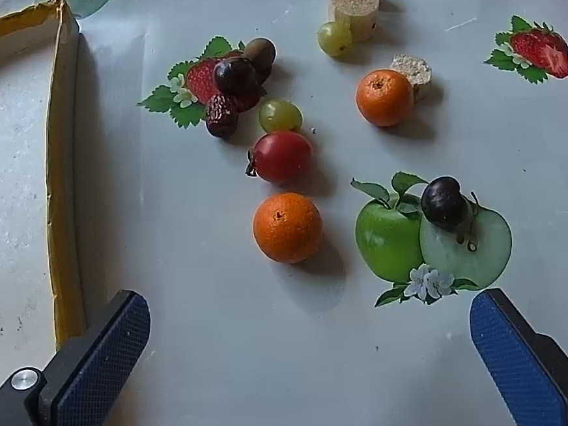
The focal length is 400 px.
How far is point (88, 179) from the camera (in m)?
0.23
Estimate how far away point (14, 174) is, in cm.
23.0
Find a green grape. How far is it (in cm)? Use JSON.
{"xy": [278, 115], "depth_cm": 23.4}
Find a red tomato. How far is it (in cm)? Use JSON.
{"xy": [281, 156], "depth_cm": 21.6}
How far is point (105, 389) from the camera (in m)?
0.08
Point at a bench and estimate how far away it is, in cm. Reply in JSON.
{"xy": [459, 117], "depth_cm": 25.4}
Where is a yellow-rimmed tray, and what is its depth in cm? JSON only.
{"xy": [58, 169], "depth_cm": 20.5}
